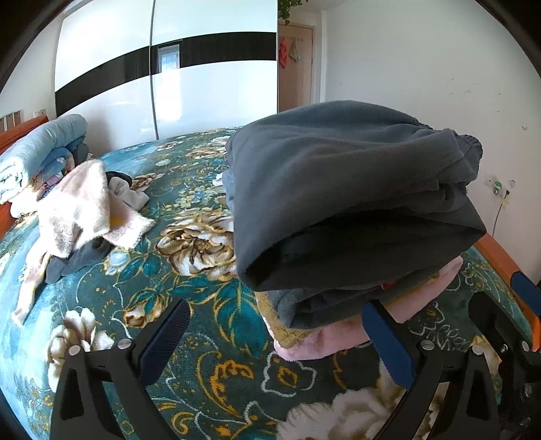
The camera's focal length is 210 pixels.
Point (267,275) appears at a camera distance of 0.101 meters.
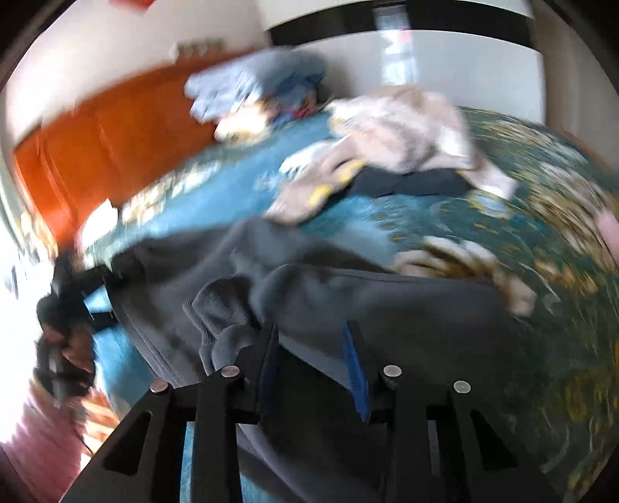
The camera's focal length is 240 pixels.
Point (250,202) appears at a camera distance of 0.416 meters.
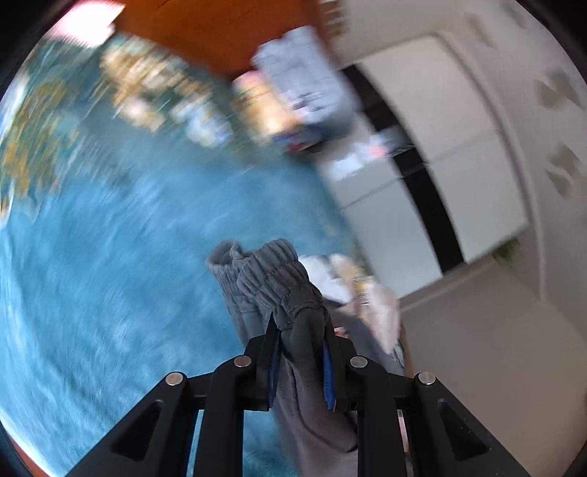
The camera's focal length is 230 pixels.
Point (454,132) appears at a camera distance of 1.371 meters.
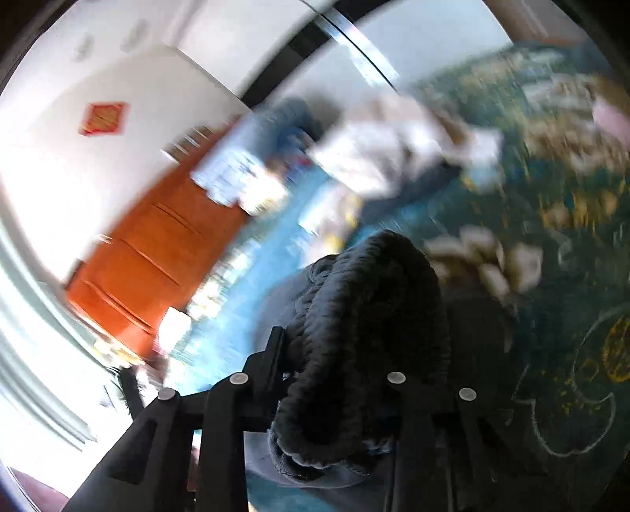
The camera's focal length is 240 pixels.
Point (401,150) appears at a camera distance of 0.325 meters.
